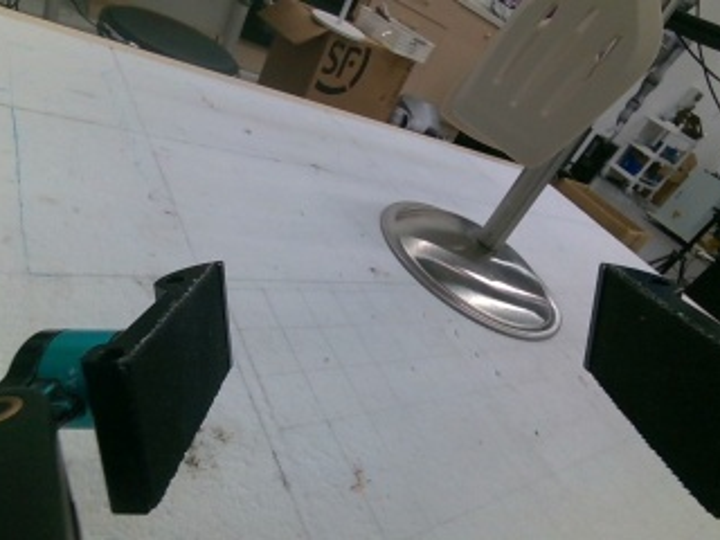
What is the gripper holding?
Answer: The gripper isn't holding anything; its jaws are open.
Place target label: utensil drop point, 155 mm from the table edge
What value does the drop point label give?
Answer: The label gives 155 mm from the table edge.
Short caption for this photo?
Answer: Slotted utensil hanging above a white table
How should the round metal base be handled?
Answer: Move it slowly and keep it level so that whatever it supports doesn't swing or tip.
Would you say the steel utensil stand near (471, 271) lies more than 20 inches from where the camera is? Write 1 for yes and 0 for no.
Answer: 0
